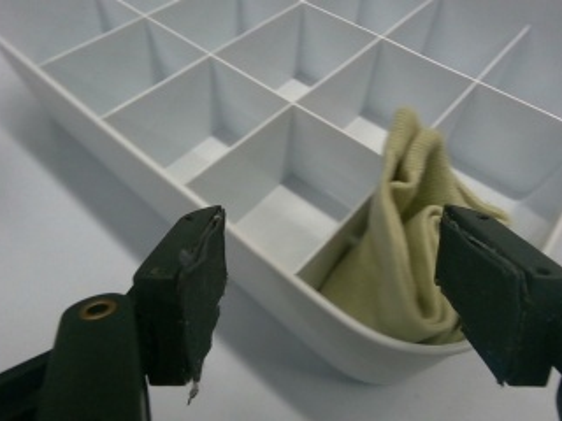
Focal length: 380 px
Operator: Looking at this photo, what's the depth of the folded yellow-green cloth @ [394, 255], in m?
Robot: The camera is 0.098 m from the folded yellow-green cloth @ [394, 255].
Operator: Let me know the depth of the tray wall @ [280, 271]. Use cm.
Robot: Roughly 11.0 cm from the viewpoint.
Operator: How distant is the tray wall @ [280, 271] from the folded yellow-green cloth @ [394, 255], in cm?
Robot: 3.3 cm
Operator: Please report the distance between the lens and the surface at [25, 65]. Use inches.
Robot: About 7.1 in.
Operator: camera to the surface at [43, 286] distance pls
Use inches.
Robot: Looks like 7.9 in.
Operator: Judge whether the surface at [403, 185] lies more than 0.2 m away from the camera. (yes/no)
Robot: No
